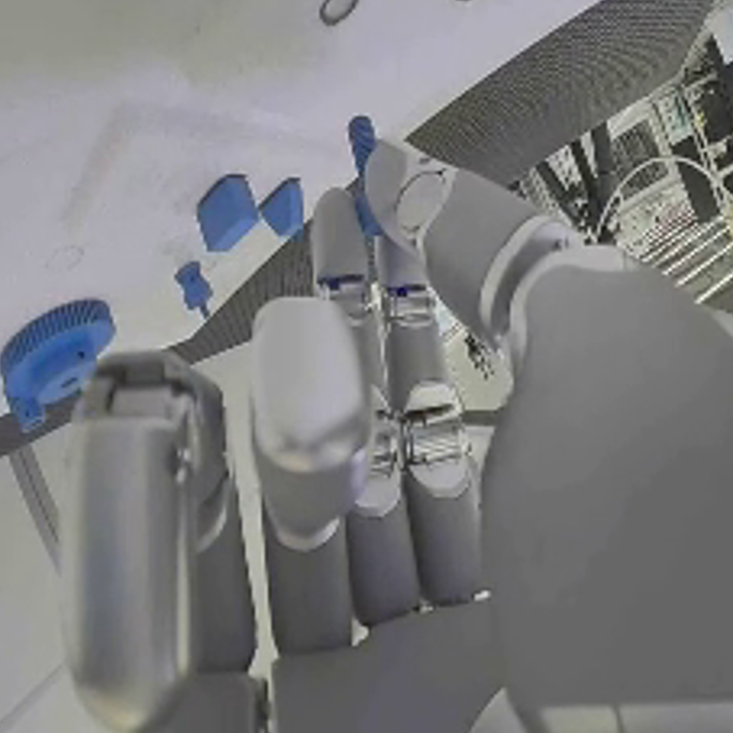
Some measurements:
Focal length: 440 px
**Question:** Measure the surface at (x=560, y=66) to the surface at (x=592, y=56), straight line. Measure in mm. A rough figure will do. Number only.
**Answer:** 34

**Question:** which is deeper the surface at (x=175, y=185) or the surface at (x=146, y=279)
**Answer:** surface at (x=146, y=279)

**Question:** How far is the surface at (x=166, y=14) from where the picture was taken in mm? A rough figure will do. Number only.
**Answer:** 91

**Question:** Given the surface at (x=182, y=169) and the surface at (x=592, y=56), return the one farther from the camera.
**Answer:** surface at (x=592, y=56)

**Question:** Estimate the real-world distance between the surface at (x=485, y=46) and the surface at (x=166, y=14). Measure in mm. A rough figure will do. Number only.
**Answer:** 149

